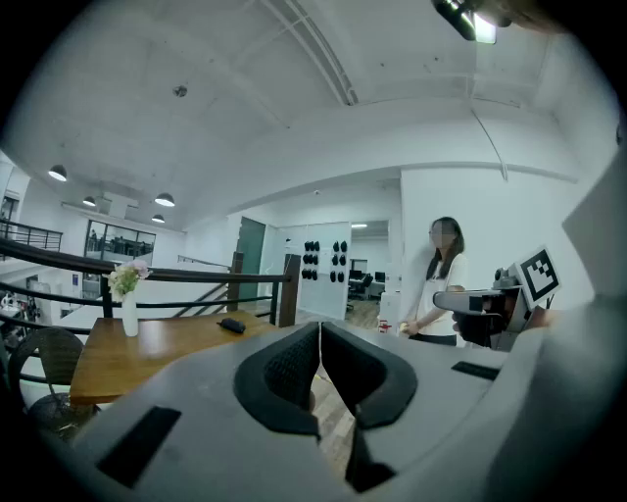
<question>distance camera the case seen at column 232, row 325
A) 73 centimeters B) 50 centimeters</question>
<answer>A) 73 centimeters</answer>
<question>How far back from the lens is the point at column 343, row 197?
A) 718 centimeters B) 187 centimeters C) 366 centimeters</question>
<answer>C) 366 centimeters</answer>
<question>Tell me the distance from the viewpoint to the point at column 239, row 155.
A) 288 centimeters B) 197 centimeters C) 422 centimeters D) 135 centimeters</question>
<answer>A) 288 centimeters</answer>
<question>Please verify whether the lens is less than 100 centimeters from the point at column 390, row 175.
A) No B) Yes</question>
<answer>A) No</answer>
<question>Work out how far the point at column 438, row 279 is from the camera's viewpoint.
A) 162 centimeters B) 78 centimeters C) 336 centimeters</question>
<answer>B) 78 centimeters</answer>
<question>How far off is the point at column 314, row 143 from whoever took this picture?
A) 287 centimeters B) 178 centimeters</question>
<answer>B) 178 centimeters</answer>
